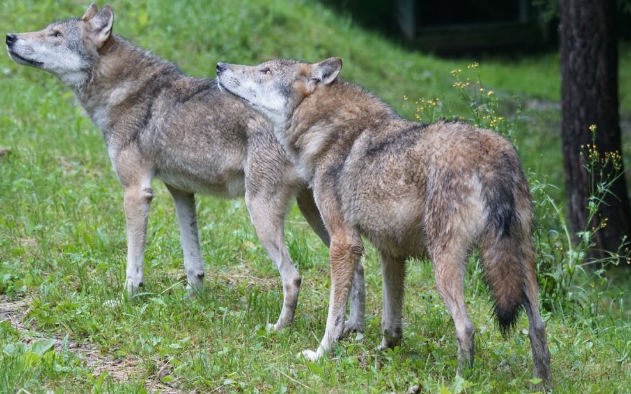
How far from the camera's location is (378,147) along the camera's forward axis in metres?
10.2

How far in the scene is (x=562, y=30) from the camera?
18864 millimetres

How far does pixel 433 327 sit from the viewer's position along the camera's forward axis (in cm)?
1146

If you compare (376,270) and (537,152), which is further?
(537,152)

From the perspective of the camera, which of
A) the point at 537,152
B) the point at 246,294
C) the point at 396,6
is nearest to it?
the point at 246,294

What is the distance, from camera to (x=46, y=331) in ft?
35.3

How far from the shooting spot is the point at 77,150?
17986 mm

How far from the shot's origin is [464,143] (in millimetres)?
9340

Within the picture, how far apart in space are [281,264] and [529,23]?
31.0 metres

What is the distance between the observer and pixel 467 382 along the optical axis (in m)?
9.07

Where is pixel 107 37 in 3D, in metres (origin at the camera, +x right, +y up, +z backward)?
(-1.67, 1.28, -12.89)

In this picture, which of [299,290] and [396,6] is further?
[396,6]

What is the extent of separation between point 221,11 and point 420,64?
6038 millimetres

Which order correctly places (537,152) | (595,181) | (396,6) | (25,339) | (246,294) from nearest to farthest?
(25,339)
(246,294)
(595,181)
(537,152)
(396,6)

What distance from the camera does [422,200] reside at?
940 centimetres

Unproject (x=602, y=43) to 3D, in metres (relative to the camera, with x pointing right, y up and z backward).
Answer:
(3.29, 1.76, -18.38)

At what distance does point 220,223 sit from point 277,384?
20.5 ft

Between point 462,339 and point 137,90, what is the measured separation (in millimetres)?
4525

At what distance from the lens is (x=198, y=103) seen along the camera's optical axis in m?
12.3

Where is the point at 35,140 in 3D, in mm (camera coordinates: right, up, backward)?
(-3130, 636, -17958)

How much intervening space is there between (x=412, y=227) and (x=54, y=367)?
2.27 metres

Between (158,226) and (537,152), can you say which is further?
(537,152)

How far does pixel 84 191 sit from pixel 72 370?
21.5ft
